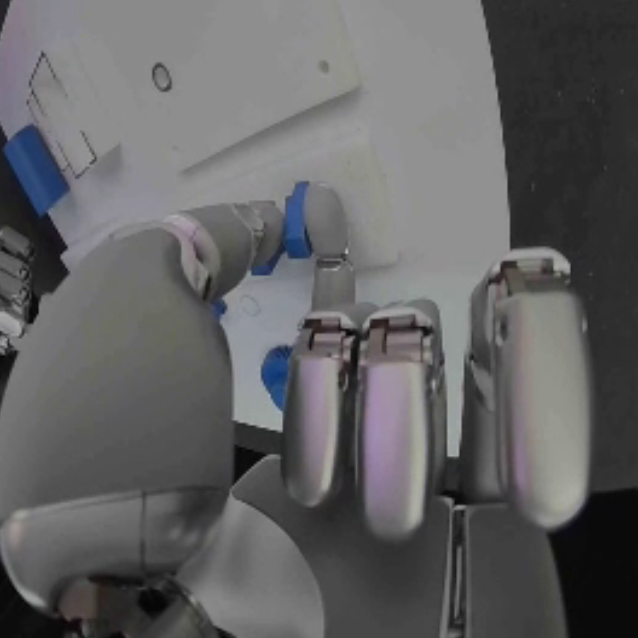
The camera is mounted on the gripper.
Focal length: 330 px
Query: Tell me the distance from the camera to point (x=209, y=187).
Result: Its depth is about 16.9 centimeters.
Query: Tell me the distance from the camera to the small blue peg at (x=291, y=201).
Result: Its depth is about 13.9 centimeters.
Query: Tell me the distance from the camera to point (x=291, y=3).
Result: Its depth is about 9.8 centimeters.
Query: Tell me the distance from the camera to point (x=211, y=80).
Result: Its depth is about 12.4 centimeters.
